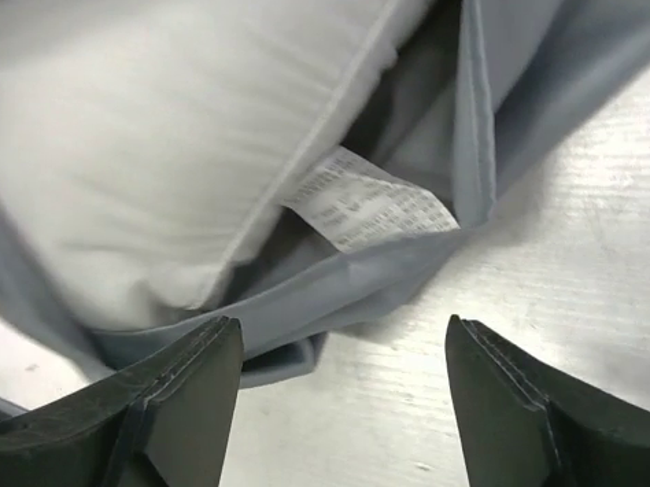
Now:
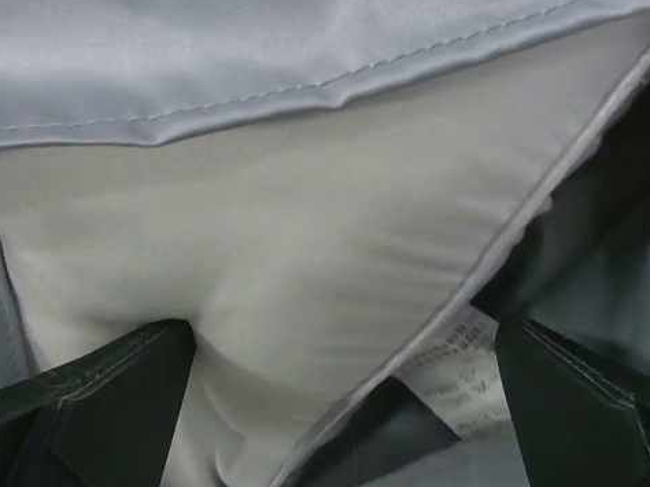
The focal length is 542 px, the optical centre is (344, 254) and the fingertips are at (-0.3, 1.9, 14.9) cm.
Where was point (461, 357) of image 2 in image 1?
[339, 183]
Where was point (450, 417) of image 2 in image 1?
[332, 235]
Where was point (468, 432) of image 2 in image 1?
[346, 246]
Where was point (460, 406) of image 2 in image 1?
[339, 225]
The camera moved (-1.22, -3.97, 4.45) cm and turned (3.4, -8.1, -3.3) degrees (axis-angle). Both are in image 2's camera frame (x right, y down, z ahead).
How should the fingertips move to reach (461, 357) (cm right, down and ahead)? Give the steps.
Same point in image 1: (339, 183)
Lens distortion: small
Corrected for the turn = (339, 183) rotated by (-3.4, 8.1, 3.3) degrees = (419, 217)
Disparity in y = 217 − 357 = -140 px
Pixels from centre = 217 − 254 = -37 px
Depth = (focal length × move down − pixels from centre × move ahead) ÷ disparity = (542 × (-3.97) − (-37) × 4.45) ÷ (-140) = (-2151.74 − (-164.65)) ÷ (-140) = -1987.09 ÷ (-140) = 14.2 cm
Right of the camera = (x − centre x) × depth ÷ focal length = (461 − 344) × 14.2 ÷ 542 = 3.1 cm
Down from the camera = (y − centre y) × depth ÷ focal length = (357 − 254) × 14.2 ÷ 542 = 2.7 cm
From the fingertips = (right, down, depth) − fingertips = (3.1, 2.7, 14.2) − (-0.3, 1.9, 14.9) = (3.4, 0.8, -0.7) cm
Between the fingers? maybe
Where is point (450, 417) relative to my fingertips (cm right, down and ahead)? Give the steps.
Same point in image 1: (332, 235)
Lens distortion: small
Corrected for the turn = (332, 235) rotated by (-3.4, 8.1, 3.3) degrees = (409, 269)
Disparity in y = 269 − 417 = -148 px
Pixels from centre = 269 − 254 = 15 px
Depth = (focal length × move down − pixels from centre × move ahead) ÷ disparity = (542 × (-3.97) − 15 × 4.45) ÷ (-148) = (-2151.74 − 66.75) ÷ (-148) = -2218.49 ÷ (-148) = 15.0 cm
Right of the camera = (x − centre x) × depth ÷ focal length = (450 − 344) × 15.0 ÷ 542 = 2.9 cm
Down from the camera = (y − centre y) × depth ÷ focal length = (417 − 254) × 15.0 ÷ 542 = 4.5 cm
From the fingertips = (right, down, depth) − fingertips = (2.9, 4.5, 15.0) − (-0.3, 1.9, 14.9) = (3.2, 2.6, 0.1) cm
Between the fingers? maybe
